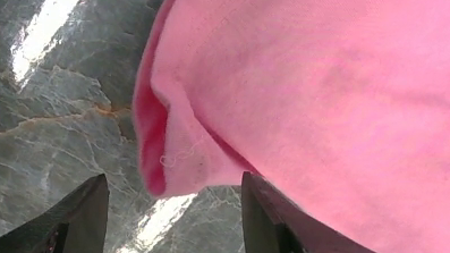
| tool tip to the pink cloth at column 341, row 53 | 8.7 centimetres. |
